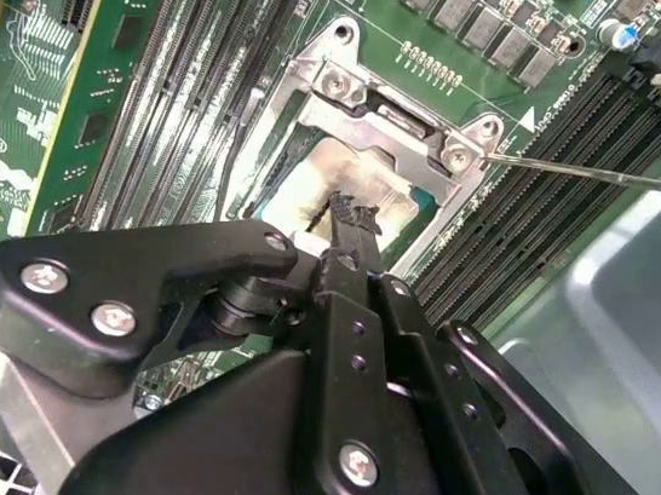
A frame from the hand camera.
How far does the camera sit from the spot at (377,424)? approximately 7.1 centimeters
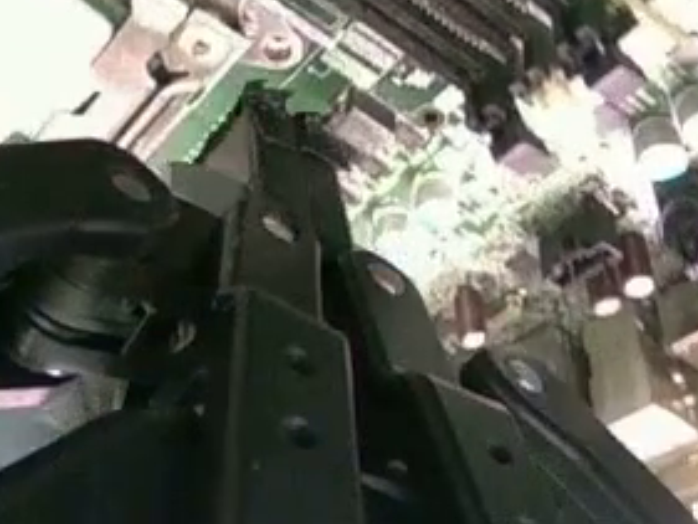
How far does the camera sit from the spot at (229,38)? approximately 17.2 centimeters
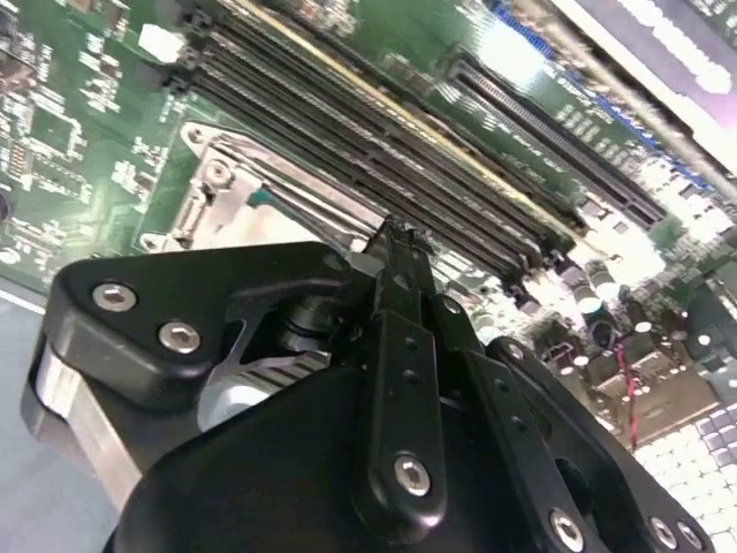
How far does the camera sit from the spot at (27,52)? approximately 14.5 centimeters
